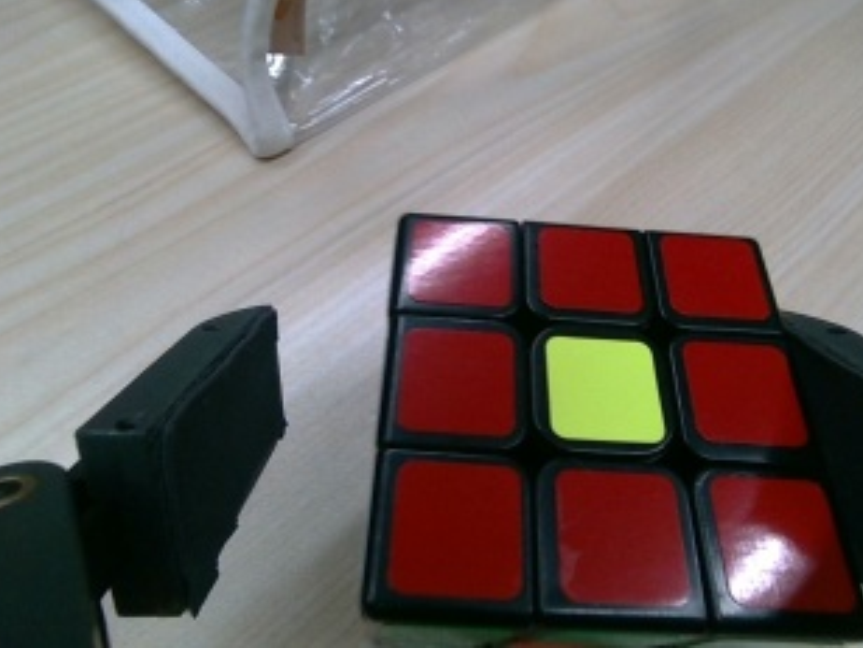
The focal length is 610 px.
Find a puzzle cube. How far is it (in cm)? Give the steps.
Pixel: (601, 424)
Endpoints: (382, 430), (811, 430)
Apparent span = 811 - 382 = 429 px
Real span: about 5.0 cm
Depth = focal length * real span / apparent span = 610 * 5.0 / 429 = 7.1 cm
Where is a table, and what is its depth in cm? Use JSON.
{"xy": [77, 256], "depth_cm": 15.3}
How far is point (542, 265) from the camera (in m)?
0.091
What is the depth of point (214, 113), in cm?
18.4
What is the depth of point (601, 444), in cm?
7.1
